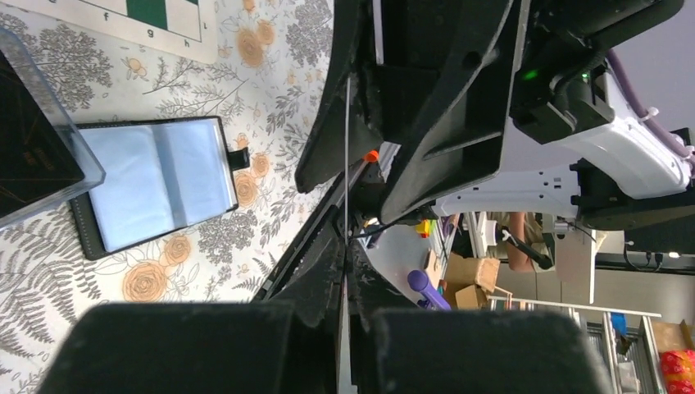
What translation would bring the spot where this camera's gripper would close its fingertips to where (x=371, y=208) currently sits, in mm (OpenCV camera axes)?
(42, -4, 479)

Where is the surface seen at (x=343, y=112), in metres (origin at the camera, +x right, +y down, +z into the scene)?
(-0.003, -0.049, 0.197)

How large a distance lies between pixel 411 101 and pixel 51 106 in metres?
0.230

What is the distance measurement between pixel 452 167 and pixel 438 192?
1.8cm

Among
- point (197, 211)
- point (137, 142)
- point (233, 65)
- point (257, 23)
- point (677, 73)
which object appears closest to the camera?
point (137, 142)

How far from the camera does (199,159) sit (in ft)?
1.141

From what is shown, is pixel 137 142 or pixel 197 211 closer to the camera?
pixel 137 142

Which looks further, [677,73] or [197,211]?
[677,73]

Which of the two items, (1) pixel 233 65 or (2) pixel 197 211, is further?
(1) pixel 233 65

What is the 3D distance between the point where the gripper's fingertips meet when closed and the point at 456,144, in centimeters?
7.3

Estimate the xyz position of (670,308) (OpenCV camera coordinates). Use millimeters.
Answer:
(3329, 1110, 3611)

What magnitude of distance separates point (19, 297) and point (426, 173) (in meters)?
0.280

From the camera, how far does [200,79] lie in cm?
36.6

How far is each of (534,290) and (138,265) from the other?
5.034 metres

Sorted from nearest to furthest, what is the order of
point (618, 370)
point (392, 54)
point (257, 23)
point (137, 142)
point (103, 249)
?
point (392, 54) → point (103, 249) → point (137, 142) → point (257, 23) → point (618, 370)

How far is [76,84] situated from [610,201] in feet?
1.833

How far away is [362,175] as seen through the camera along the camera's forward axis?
0.665m

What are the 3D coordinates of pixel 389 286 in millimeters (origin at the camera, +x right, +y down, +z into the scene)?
(11, 22, 92)

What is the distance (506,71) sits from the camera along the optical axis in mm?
161

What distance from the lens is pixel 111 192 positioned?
0.279m

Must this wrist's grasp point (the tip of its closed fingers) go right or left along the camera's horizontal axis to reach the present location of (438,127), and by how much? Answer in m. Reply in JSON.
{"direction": "right", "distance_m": 0.043}

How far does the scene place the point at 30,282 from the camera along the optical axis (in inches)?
9.51

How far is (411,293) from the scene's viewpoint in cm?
87.8

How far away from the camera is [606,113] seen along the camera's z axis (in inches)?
11.02

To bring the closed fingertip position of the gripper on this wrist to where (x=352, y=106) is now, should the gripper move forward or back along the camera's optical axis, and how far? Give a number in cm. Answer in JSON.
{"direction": "forward", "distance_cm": 5.1}

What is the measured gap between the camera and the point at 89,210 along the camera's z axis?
0.270 metres

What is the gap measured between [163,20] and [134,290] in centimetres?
24.9
